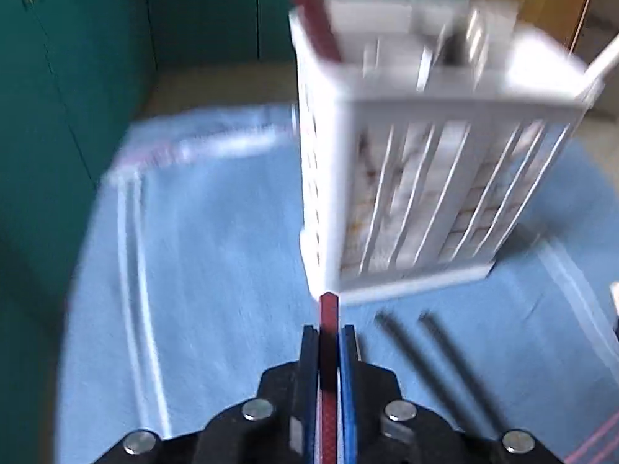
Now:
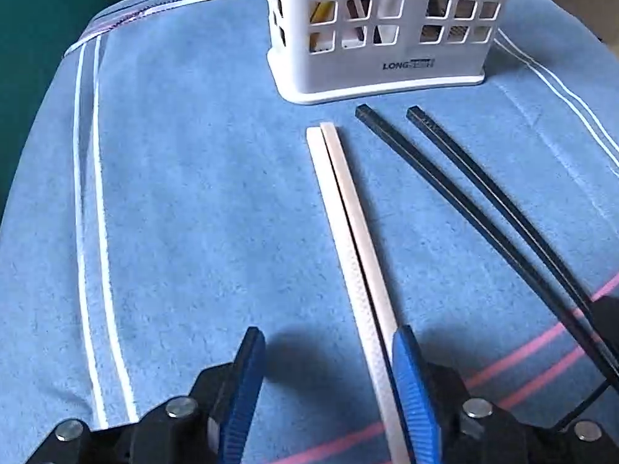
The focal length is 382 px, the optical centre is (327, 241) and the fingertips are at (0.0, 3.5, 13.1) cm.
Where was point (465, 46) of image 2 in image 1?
[479, 252]
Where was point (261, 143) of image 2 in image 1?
[294, 348]
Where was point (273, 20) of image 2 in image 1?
[311, 243]
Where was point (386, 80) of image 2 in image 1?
[404, 282]
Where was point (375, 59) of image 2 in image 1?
[397, 272]
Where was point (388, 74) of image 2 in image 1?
[407, 280]
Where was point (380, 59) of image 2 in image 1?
[401, 271]
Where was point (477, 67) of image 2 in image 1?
[487, 261]
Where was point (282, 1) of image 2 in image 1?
[320, 234]
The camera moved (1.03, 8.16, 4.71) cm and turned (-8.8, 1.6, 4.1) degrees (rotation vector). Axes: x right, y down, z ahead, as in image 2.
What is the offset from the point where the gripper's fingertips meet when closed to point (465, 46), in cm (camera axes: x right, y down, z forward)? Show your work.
In image 1: (479, 252)
Lens distortion: too large to triangulate
Depth by eye ≈ 19.9 cm
Right of the camera ≈ 8.4 cm
Down from the camera ≈ -11.8 cm
Offset = (right, down, depth) - fingertips = (8.4, -11.8, 19.9) - (0.0, 3.5, 13.1) = (8.4, -15.3, 6.8) cm
Between the fingers? no
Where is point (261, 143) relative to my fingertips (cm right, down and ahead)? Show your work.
In image 1: (294, 348)
Lens distortion: small
Without the rotation = (294, 348) rotated by (8.8, -1.6, -4.1) degrees = (290, 289)
Parallax in y = 289 - 143 = 146 px
Pixels from centre = 289 - 241 = 48 px
Depth = (focal length * move down - pixels from centre * move ahead) / parallax = (382 * 8.16 - 48 * 4.71) / 146 = (3117.12 - 226.08) / 146 = 2891.04 / 146 = 19.8 cm
Right of the camera = (x - centre x) * depth / focal length = (261 - 327) * 19.8 / 382 = -3.4 cm
Down from the camera = (y - centre y) * depth / focal length = (143 - 241) * 19.8 / 382 = -5.1 cm
Offset = (right, down, depth) - fingertips = (-3.4, -5.1, 19.8) - (0.0, 3.5, 13.1) = (-3.4, -8.6, 6.7) cm
Between the fingers? no
